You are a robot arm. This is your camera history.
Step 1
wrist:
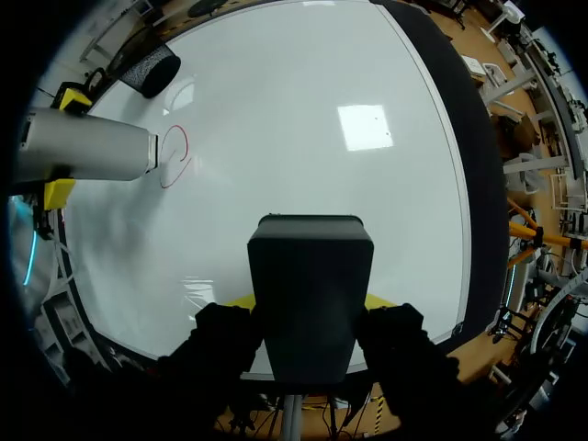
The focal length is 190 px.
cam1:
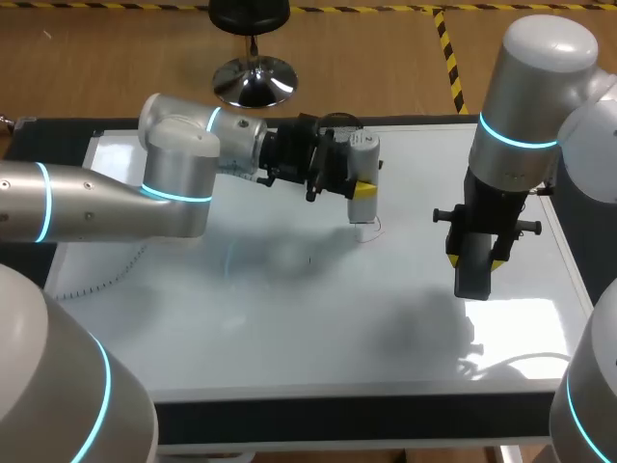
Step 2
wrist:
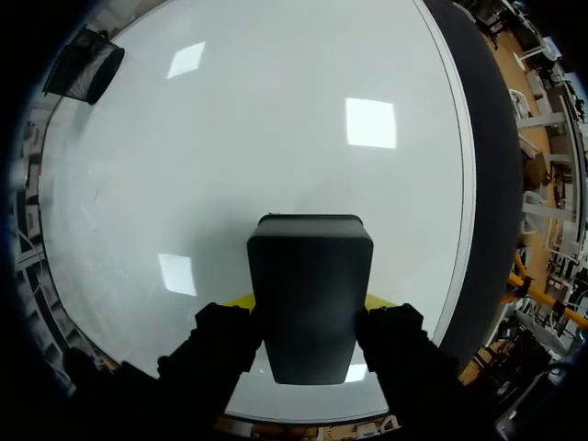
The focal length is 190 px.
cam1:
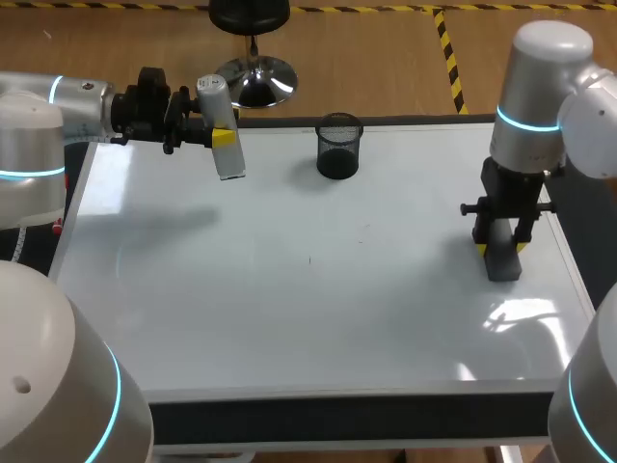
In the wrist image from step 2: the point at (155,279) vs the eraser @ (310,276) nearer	the eraser @ (310,276)
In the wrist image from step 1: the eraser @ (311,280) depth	3.0 in
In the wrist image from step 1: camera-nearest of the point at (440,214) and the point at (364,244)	the point at (364,244)
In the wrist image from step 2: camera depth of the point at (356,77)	3.8 in
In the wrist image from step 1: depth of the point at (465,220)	7.0 in
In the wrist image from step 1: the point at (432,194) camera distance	7.0 in
